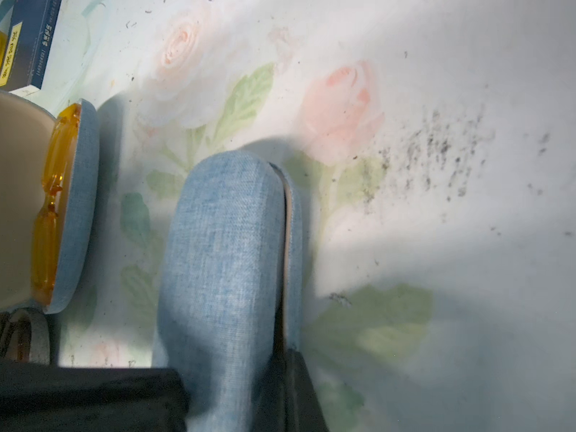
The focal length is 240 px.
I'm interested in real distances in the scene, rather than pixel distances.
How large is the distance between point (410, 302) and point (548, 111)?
82 mm

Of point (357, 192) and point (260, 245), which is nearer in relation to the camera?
point (260, 245)

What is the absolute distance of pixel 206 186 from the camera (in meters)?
0.10

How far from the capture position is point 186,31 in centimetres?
19.4

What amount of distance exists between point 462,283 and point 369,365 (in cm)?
4.8

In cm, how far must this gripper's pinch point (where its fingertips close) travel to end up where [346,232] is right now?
5.8

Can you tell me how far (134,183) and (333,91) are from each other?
16.5 cm

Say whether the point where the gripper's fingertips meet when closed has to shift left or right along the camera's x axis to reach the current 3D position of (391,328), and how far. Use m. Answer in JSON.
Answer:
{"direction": "right", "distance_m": 0.044}

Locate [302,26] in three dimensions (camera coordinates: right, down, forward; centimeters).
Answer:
(0.8, -10.4, 14.5)

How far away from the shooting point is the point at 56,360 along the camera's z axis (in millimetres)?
200

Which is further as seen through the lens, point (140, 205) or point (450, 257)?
point (140, 205)

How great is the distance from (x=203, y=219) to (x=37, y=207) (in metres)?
0.20

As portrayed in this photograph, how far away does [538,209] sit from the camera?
3.45 inches

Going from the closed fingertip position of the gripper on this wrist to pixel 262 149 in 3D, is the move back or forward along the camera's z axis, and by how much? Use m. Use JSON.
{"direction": "forward", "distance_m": 0.049}

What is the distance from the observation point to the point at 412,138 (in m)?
0.11

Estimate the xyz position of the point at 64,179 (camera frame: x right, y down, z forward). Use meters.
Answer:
(-0.167, -0.025, 0.178)

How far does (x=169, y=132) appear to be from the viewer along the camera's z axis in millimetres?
183

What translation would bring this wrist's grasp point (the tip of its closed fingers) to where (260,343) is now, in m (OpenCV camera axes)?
(-0.008, -0.013, -0.014)

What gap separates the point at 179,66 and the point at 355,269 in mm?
193

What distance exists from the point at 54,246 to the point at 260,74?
0.610ft

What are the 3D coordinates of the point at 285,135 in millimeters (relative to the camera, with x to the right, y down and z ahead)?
(-2, -42, 138)

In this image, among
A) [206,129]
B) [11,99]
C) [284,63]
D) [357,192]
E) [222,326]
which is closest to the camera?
[222,326]

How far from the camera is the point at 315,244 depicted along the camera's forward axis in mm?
120

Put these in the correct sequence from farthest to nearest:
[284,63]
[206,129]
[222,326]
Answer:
1. [206,129]
2. [284,63]
3. [222,326]

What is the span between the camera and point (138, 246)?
0.588ft

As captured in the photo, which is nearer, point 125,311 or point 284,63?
point 284,63

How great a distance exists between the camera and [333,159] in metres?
0.12
